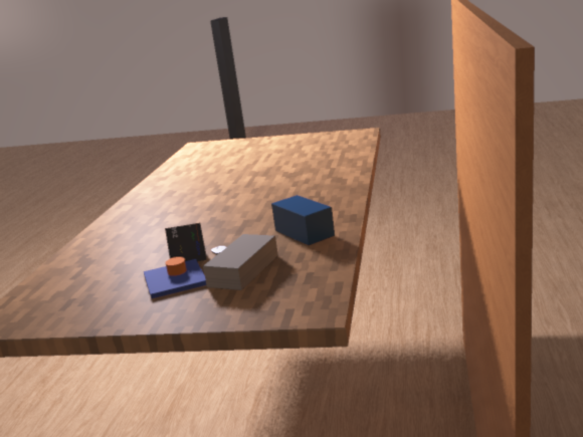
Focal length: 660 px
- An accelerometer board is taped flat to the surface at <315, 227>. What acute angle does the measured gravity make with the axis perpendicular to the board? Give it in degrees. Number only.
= 90
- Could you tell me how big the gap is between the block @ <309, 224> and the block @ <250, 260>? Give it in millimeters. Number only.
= 59
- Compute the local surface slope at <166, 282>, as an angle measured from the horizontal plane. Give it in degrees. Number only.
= 0
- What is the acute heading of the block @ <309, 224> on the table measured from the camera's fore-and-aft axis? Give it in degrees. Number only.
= 31
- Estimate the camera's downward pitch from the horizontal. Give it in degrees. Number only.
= 20
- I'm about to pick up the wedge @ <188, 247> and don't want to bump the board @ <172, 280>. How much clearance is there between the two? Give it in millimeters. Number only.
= 8
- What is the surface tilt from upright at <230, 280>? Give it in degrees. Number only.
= 0
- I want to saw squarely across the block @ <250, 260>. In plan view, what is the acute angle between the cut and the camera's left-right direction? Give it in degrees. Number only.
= 27
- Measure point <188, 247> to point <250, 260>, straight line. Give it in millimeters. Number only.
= 160
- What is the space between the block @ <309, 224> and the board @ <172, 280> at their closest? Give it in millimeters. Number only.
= 171
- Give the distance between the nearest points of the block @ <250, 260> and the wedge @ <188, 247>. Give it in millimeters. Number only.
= 59
